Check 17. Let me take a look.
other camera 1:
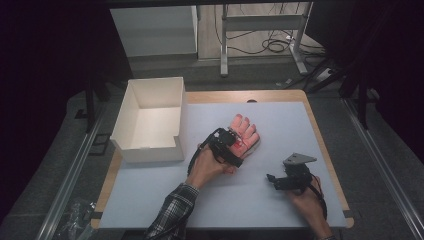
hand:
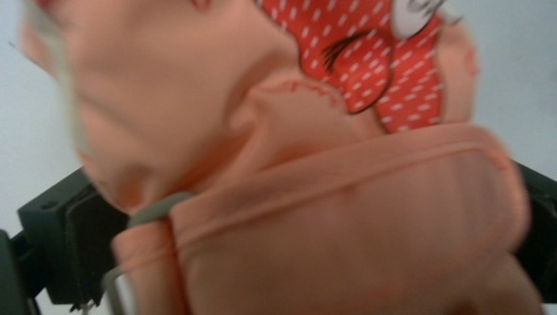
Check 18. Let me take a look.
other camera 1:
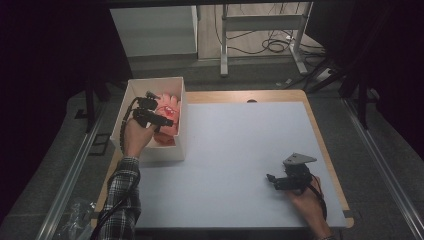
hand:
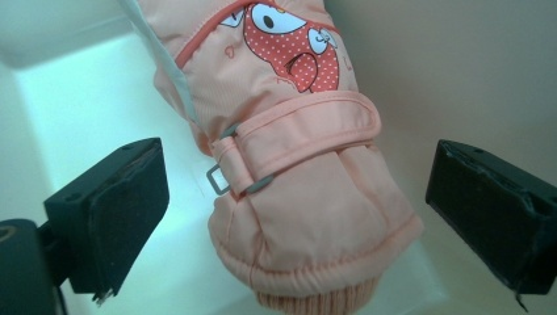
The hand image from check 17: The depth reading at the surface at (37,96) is 12.6 centimeters.
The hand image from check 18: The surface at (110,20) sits 20.3 centimeters from the camera.
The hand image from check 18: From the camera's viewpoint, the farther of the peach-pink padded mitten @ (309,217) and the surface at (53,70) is the surface at (53,70).
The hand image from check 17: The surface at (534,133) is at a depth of 13.6 centimeters.
